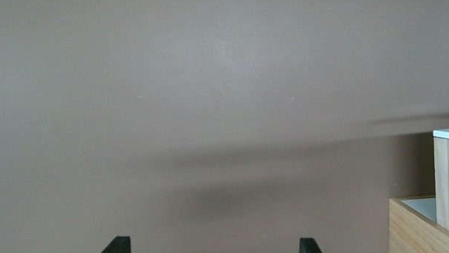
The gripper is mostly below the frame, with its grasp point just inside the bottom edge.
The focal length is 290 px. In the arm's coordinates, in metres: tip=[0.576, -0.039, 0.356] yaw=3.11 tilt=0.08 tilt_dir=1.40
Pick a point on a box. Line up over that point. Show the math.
Box: at (420, 251)
Where the gripper would land: (230, 137)
Gap right in the image ≈ 0.305 m
Gap up in the image ≈ -0.176 m
Image right, in the arm's axes = (cos(yaw), sin(yaw)) = (cos(3.11), sin(3.11)) = (-1.000, 0.032)
Image up, in the arm's axes = (-sin(yaw), cos(yaw)) = (-0.032, -1.000)
Move = gap right × image right + gap up × image up = 0.305 × (-1.000, 0.032) + (-0.176) × (-0.032, -1.000) = (-0.299, 0.186) m
Goal = tip + move = (0.576, -0.039) + (-0.299, 0.186) = (0.277, 0.147) m
Distance to move = √((-0.299)² + 0.186²) = 0.352 m
Already lined up (within 0.02 m)? 0.352 ≥ 0.02, so no
